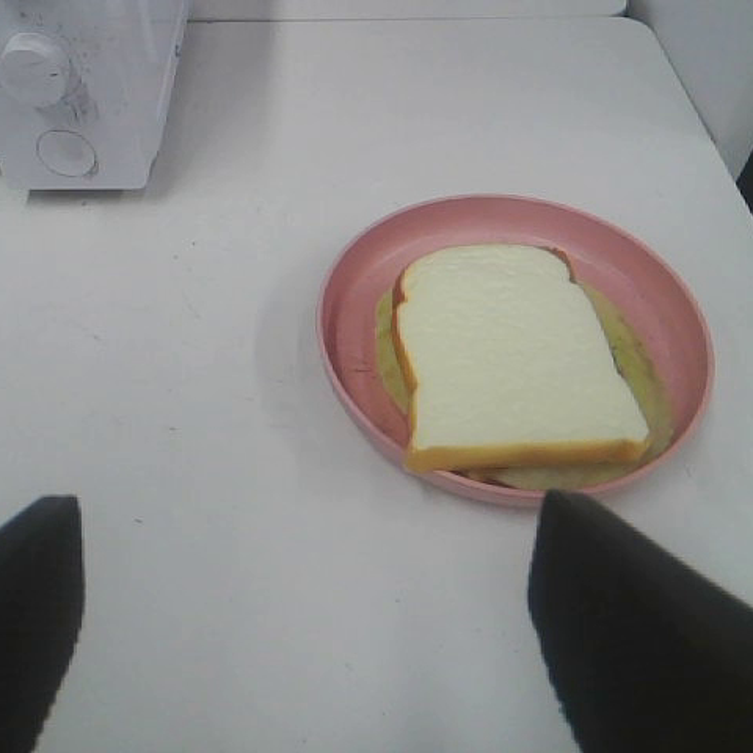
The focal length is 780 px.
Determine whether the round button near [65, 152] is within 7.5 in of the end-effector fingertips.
No.

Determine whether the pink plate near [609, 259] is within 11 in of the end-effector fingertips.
No.

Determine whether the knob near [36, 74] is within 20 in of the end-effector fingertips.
Yes.

